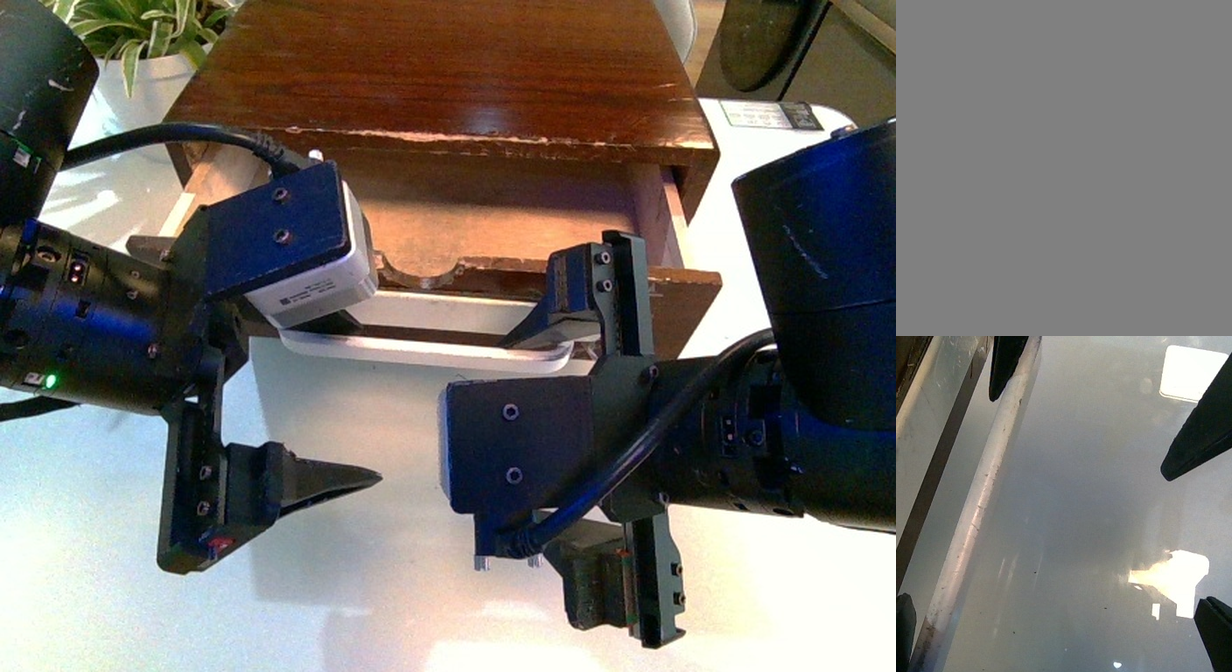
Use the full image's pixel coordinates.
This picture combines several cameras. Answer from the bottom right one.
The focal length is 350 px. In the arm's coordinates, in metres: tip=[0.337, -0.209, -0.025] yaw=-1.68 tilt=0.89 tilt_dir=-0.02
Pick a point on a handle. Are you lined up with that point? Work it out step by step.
Handle: at (979, 498)
Spot straight below the gripper: (1053, 642)
Gap right in the image ~ -0.022 m
Gap up in the image ~ 0.028 m
Image right, in the arm's axes = (cos(yaw), sin(yaw)) = (cos(-1.68), sin(-1.68)) = (-0.109, -0.994)
Image up, in the arm's axes = (-sin(yaw), cos(yaw)) = (0.994, -0.109)
Move = gap right * image right + gap up * image up = -0.022 * (-0.109, -0.994) + 0.028 * (0.994, -0.109) = (0.030, 0.019) m
Target = tip + move = (0.337, -0.209) + (0.030, 0.019) = (0.367, -0.190) m
Distance to move = sqrt(0.030**2 + 0.019**2) = 0.036 m
Lined up (within 0.02 m)? 0.036 >= 0.02, so no
